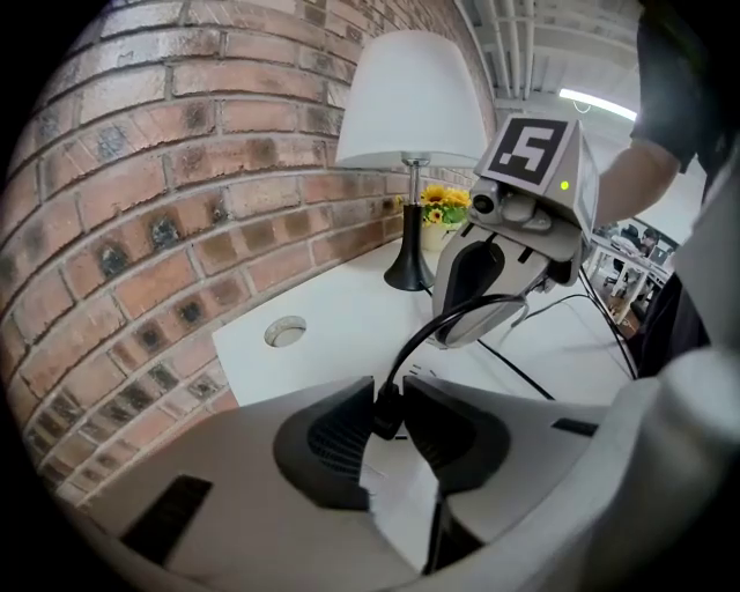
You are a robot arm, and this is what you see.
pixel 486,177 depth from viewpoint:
0.110 m
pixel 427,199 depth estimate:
0.395 m
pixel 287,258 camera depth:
0.280 m
